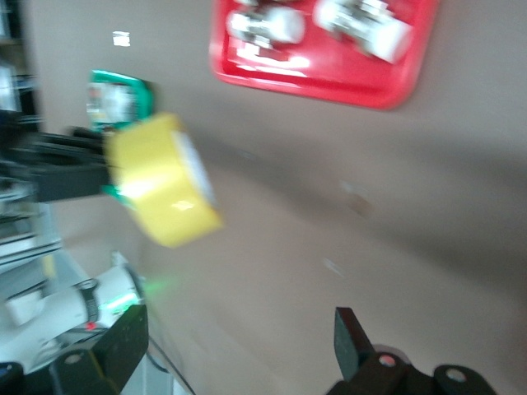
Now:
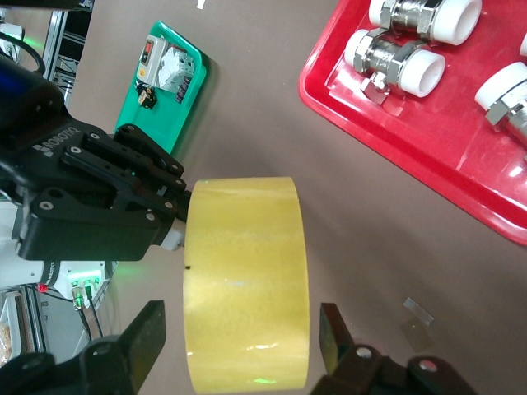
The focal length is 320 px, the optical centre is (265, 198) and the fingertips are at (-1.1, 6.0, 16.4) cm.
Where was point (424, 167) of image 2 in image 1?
[311, 87]
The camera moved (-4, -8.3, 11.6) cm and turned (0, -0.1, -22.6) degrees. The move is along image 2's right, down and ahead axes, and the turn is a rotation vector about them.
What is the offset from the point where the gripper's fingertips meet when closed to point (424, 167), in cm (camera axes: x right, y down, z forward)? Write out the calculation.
In image 1: (311, 87)
Lens distortion: small
Without the rotation = (311, 87) rotated by (0, 0.1, 22.6) degrees = (351, 113)
Parallax in x = 351 - 424 = -73 px
Pixels from centre = 351 - 265 = 86 px
Depth = (focal length * move right - pixels from centre * move ahead) / parallax = (320 * (-4) - 86 * 11.6) / (-73) = (-1280 - 997.6) / (-73) = -2277.6 / (-73) = 31.2 cm
Right of the camera = (x - centre x) * depth / focal length = (424 - 265) * 31.2 / 320 = 15.5 cm
Down from the camera = (y - centre y) * depth / focal length = (167 - 198) * 31.2 / 320 = -3.0 cm
From the fingertips = (right, down, depth) - fingertips = (15.5, -3.0, 31.2) - (-1.1, 6.0, 16.4) = (16.6, -9.0, 14.8) cm
Between the fingers? no
